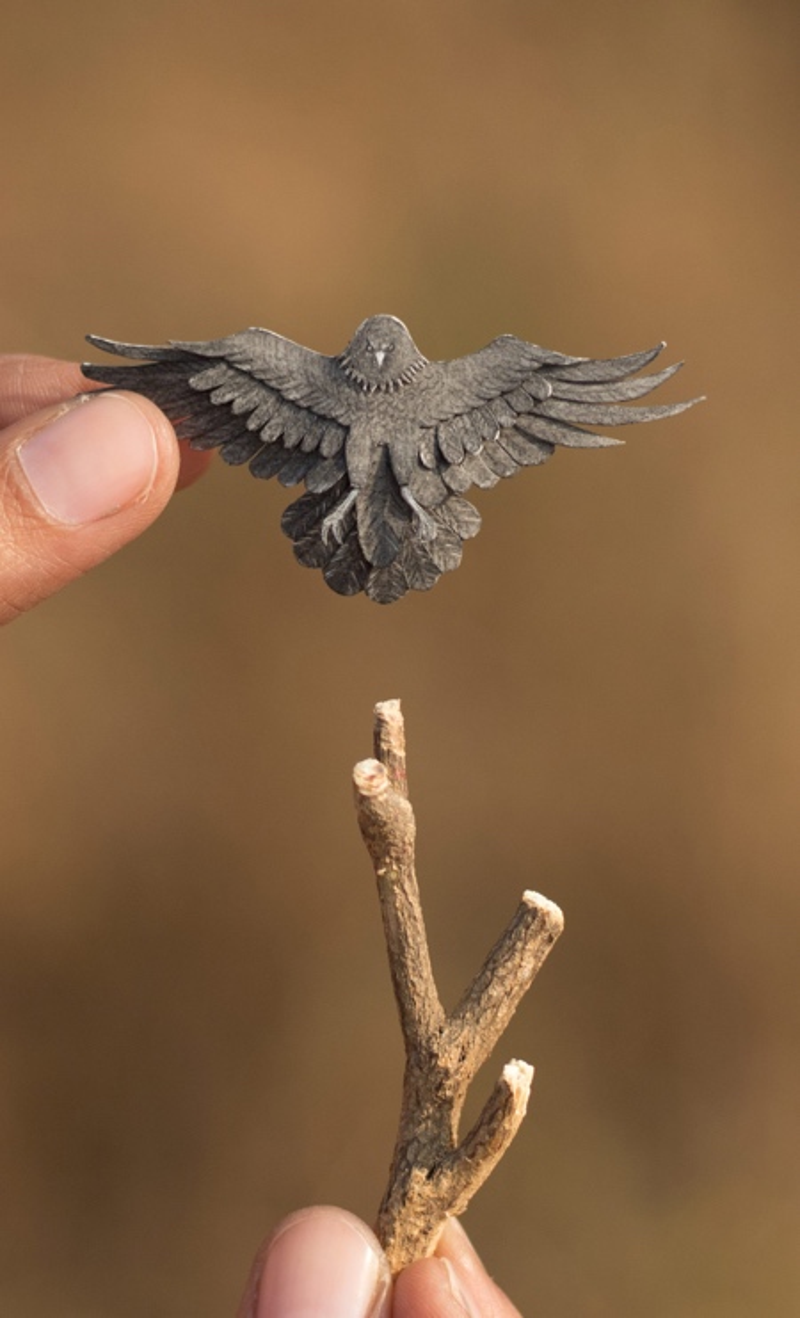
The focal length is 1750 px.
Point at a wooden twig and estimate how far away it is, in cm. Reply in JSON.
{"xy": [434, 1032], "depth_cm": 16.4}
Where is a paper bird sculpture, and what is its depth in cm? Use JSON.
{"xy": [381, 433], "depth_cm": 16.4}
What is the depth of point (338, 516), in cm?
16.3
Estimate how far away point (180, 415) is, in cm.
17.0
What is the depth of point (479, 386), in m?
0.16
